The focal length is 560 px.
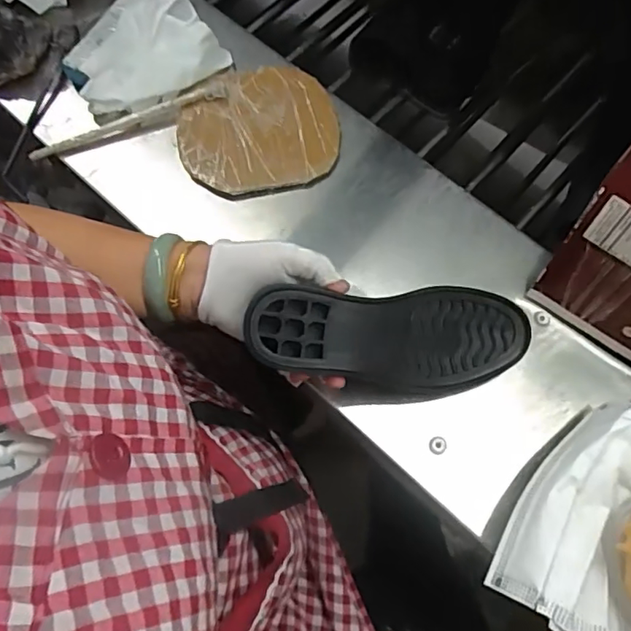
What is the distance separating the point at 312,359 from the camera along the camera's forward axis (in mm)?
415

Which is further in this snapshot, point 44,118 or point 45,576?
point 44,118

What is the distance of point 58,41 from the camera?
0.570 m

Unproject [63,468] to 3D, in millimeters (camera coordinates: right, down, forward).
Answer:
(-116, 71, 263)

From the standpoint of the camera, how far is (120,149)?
1.811 ft

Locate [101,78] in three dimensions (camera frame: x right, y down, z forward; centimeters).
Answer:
(-21.1, -23.4, 55.4)

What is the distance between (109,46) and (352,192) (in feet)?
0.944

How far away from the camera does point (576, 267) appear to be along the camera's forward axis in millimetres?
433

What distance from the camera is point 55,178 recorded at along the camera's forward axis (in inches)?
21.25

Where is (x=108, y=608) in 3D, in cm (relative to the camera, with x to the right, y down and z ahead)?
(-9.0, 12.7, 24.7)

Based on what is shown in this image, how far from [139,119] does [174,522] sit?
41.0 cm

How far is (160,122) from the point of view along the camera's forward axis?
55.9 centimetres

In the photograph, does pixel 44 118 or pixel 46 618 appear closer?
pixel 46 618

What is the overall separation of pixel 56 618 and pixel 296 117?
1.522 ft

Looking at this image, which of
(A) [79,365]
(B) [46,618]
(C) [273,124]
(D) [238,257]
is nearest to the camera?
(B) [46,618]

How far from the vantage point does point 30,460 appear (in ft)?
0.894

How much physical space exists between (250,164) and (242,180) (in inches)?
0.73

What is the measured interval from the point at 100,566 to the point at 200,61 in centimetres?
48.4

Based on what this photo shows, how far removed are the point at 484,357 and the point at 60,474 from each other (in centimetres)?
32.0

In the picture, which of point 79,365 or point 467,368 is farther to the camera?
point 467,368

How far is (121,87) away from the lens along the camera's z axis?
21.83 inches

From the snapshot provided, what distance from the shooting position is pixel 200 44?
56.5 cm

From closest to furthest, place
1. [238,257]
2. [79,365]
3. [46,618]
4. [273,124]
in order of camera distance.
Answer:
[46,618], [79,365], [238,257], [273,124]
